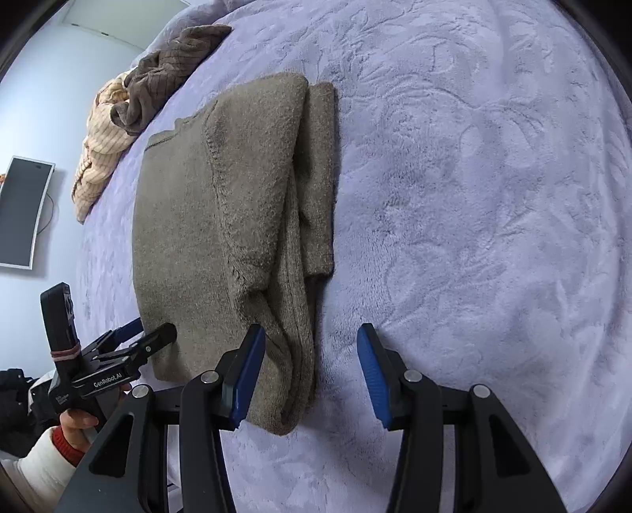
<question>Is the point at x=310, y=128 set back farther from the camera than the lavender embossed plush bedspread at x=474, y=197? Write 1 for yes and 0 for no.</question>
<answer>1</answer>
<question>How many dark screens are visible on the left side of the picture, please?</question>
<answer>There is one dark screen with a light frame.</answer>
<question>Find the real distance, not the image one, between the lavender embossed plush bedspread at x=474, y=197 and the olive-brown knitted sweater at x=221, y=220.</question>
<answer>5.8 inches</answer>
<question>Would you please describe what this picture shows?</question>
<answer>A folded brownish knitted garment lies on a pale purple plush cover, with black gripper jaws with blue tips in the foreground, a hand holding another gripper at the left, and more crumpled fabric at the upper left.</answer>
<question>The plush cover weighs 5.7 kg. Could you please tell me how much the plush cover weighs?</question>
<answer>The plush cover weighs 5.7 kg.</answer>
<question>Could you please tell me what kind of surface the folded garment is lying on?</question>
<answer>It is lying on a soft, pale purple plush cover with an embossed pattern.</answer>
